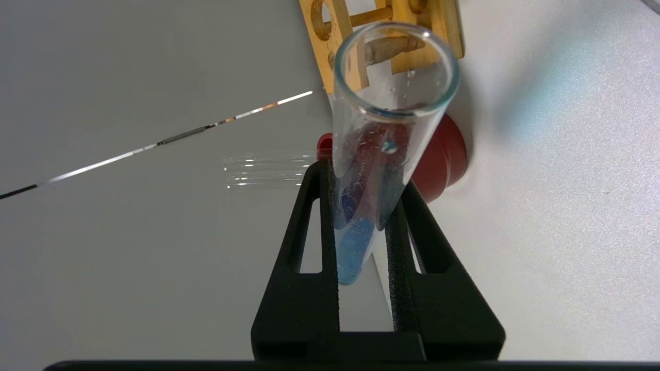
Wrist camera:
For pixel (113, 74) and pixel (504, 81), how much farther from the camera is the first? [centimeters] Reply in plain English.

Seen from the camera, pixel (113, 74) lies further off than pixel (504, 81) by about 12.1 cm.

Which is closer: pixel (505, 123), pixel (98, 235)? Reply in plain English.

Between pixel (505, 123) and pixel (98, 235), the one that comes first in depth is pixel (505, 123).

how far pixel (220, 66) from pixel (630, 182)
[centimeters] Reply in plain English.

Between pixel (220, 66) and pixel (630, 182), the distance is 35.3 cm.

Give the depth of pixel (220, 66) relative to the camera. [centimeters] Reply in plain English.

From the lens, pixel (220, 66) is about 36.0 cm away.

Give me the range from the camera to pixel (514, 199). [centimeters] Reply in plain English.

The estimated depth of pixel (514, 199) from the camera is 22.8 cm.

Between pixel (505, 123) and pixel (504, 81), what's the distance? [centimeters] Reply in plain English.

A straight line from pixel (505, 123) to pixel (504, 81) would be 2.7 cm long.

